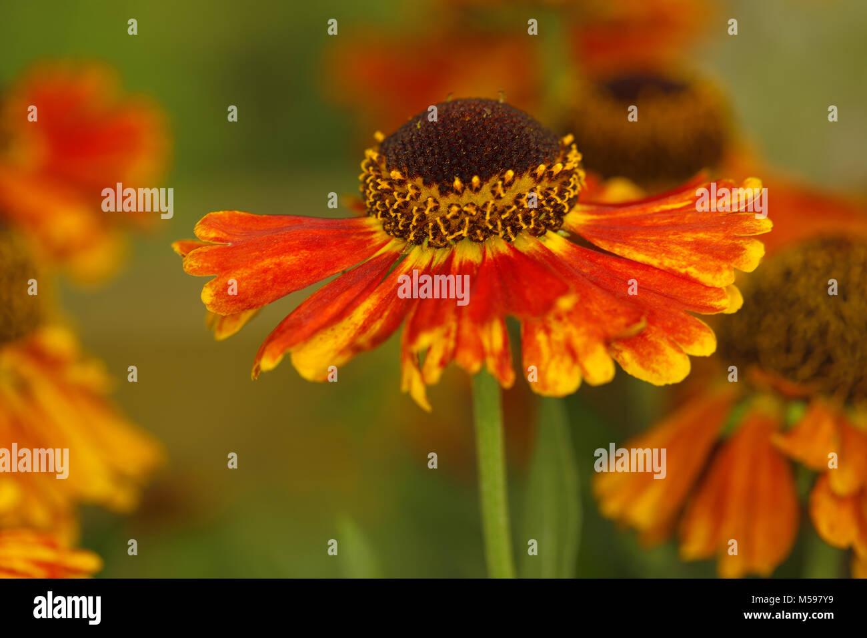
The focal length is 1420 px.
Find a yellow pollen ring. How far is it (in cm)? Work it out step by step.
Pixel: (471, 201)
Edges: (366, 207), (577, 195)
Size in pixels = √((577 − 366)² + (207 − 195)²) = 211 px
Physical size ≈ 1.9 cm
Distance = focal length × physical size ÷ size in pixels = 1420 × 1.9 ÷ 211 = 12.8 cm
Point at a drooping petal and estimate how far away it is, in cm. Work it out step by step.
Pixel: (275, 254)
Edges: (185, 270), (387, 235)
Size in pixels = √((387 − 185)² + (270 − 235)²) = 205 px
Physical size ≈ 1.8 cm
Distance = focal length × physical size ÷ size in pixels = 1420 × 1.8 ÷ 205 = 12.5 cm
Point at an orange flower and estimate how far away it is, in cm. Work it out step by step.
Pixel: (495, 247)
Edges: (174, 247), (755, 264)
Size in pixels = √((755 − 174)² + (264 − 247)²) = 581 px
Physical size ≈ 5.1 cm
Distance = focal length × physical size ÷ size in pixels = 1420 × 5.1 ÷ 581 = 12.5 cm
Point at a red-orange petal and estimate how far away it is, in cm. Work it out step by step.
Pixel: (676, 235)
Edges: (563, 221), (763, 247)
Size in pixels = √((763 − 563)² + (247 − 221)²) = 202 px
Physical size ≈ 1.8 cm
Distance = focal length × physical size ÷ size in pixels = 1420 × 1.8 ÷ 202 = 12.7 cm
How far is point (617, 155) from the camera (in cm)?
18.1
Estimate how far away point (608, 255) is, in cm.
12.9
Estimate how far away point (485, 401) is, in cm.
12.2
